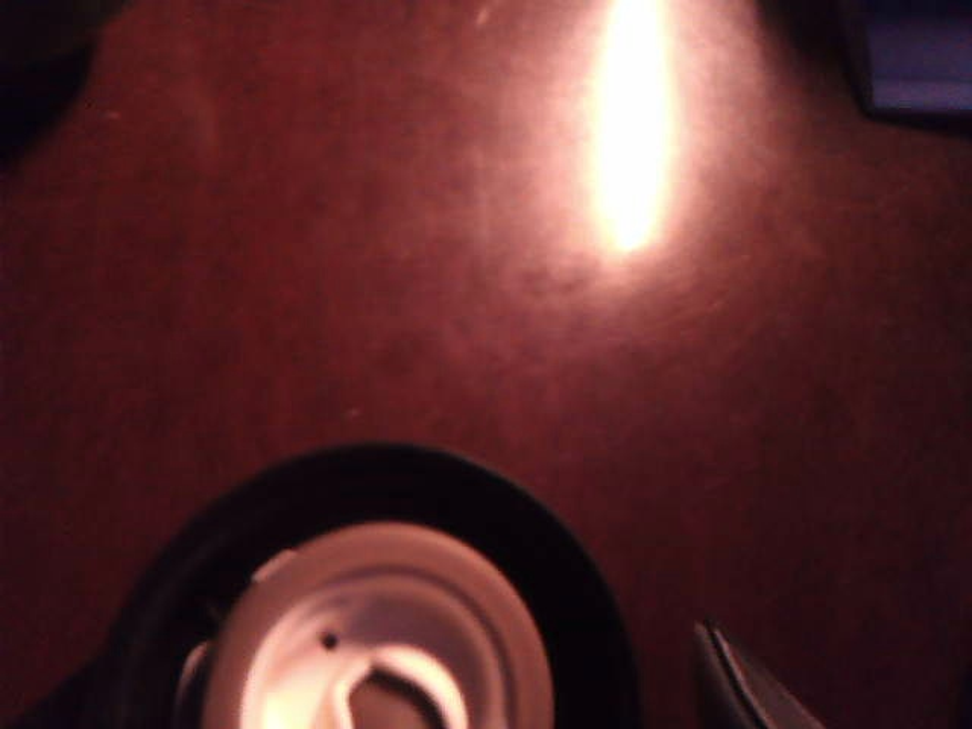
Give the horizontal offset in the image from the fingertips to the cap. Use a full sentence. The horizontal offset in the image from the tool tip to the cap is 0.5 cm left.
What up/down adjustment of the end effector, in its own frame, centers it on the cap? Use a full sentence. According to the wrist camera, the cap sits relative to the claw's center line at 1.1 cm up.
please estimate depth for the cap
Use a full sentence. The camera's distance to the cap comes out to 8.5 cm.
